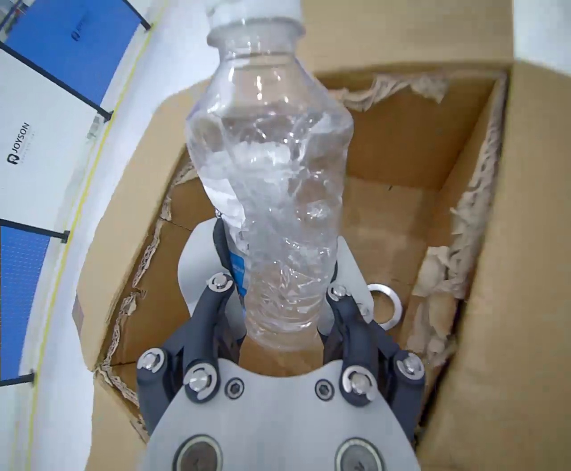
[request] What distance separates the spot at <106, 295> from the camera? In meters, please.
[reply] 0.19 m
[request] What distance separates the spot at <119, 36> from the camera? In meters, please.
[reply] 2.12 m
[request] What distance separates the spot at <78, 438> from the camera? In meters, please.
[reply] 1.37 m
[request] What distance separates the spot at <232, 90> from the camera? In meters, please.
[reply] 0.07 m
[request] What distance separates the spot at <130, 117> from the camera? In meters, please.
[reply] 2.05 m
